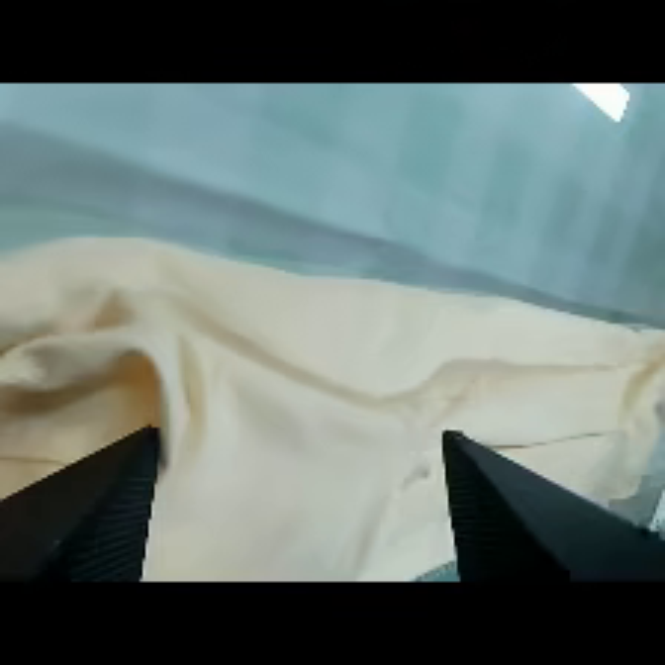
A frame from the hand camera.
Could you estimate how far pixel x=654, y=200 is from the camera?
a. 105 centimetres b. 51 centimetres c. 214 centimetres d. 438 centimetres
b. 51 centimetres
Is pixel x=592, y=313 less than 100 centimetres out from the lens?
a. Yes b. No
a. Yes
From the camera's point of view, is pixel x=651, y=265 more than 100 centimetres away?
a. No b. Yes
a. No
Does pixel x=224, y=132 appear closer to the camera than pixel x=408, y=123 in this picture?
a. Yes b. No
a. Yes
